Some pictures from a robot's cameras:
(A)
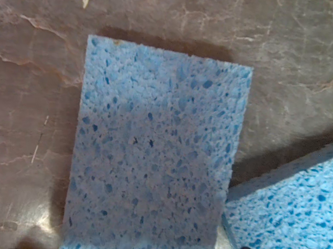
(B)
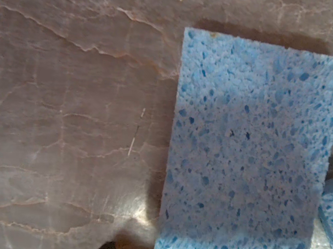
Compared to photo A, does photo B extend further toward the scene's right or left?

left

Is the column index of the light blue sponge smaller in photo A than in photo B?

yes

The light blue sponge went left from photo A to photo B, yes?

no

